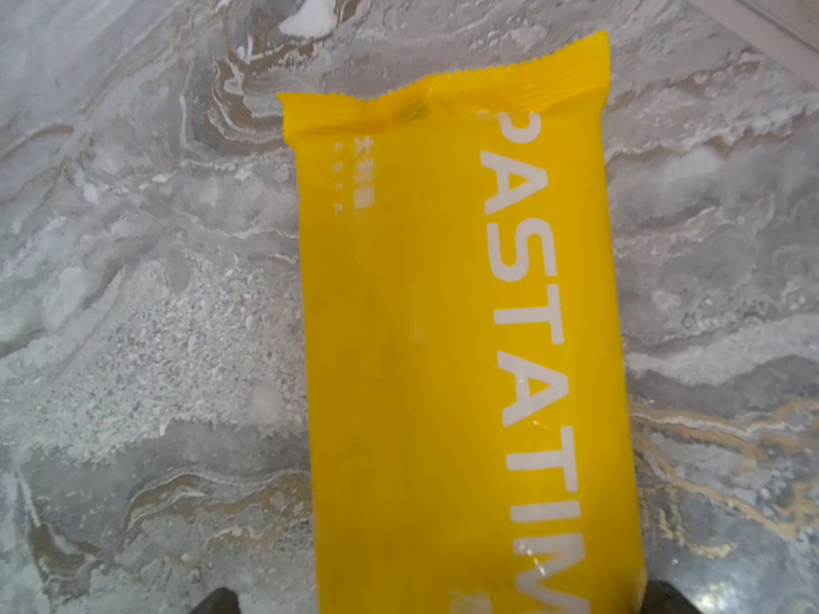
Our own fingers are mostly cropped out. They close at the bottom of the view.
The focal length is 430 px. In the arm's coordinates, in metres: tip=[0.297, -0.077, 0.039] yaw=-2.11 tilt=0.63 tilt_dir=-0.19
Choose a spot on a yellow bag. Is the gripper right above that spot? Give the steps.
Yellow bag: pixel (478, 518)
Spot straight below the gripper: (428, 611)
Gap right in the image ≈ 0.011 m
Gap up in the image ≈ 0.018 m
Image right, in the arm's axes = (cos(yaw), sin(yaw)) = (cos(-2.11), sin(-2.11)) = (-0.513, -0.858)
Image up, in the arm's axes = (-sin(yaw), cos(yaw)) = (0.858, -0.513)
Move = gap right × image right + gap up × image up = 0.011 × (-0.513, -0.858) + 0.018 × (0.858, -0.513) = (0.010, -0.019) m
Target = tip + move = (0.297, -0.077) + (0.010, -0.019) = (0.307, -0.096) m
Distance to move = √(0.010² + (-0.019)²) = 0.021 m
Lined up (within 0.02 m)? 0.021 ≥ 0.02, so no
